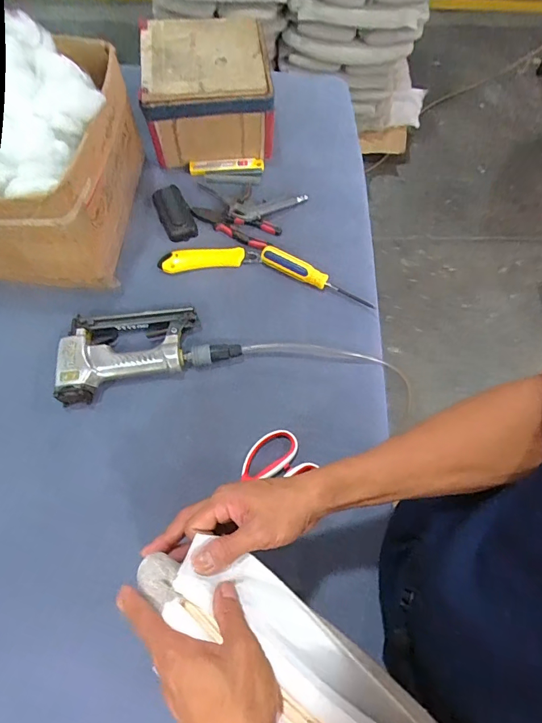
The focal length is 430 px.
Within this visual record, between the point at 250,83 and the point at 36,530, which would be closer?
the point at 36,530

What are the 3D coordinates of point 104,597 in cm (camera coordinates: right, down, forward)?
(-19.4, 27.5, 50.3)

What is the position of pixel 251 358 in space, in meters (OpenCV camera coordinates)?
(-0.029, -0.005, 0.634)

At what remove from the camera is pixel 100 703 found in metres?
0.47

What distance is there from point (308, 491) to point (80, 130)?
1.721ft

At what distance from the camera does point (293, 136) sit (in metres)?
0.79

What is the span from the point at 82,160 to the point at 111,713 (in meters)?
0.64

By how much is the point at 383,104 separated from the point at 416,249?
0.55 metres

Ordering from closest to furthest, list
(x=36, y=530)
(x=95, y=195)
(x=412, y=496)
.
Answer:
(x=412, y=496)
(x=36, y=530)
(x=95, y=195)

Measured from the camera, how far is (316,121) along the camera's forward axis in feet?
2.69

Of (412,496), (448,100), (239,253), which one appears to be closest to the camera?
(412,496)

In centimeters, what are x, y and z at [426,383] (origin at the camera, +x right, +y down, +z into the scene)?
(50.2, 7.0, 138.8)

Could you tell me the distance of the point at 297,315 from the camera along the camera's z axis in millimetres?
693

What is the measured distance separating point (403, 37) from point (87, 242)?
52.83 inches

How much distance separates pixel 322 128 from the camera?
82.1cm

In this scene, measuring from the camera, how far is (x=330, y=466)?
1.294 feet

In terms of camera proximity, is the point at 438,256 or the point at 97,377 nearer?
the point at 97,377

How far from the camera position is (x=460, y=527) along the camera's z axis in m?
0.38

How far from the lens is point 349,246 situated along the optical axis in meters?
0.74

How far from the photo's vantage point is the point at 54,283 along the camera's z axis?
2.196 ft

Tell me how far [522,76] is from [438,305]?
120.9cm

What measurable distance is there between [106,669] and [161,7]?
1754 mm

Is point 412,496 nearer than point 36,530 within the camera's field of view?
Yes
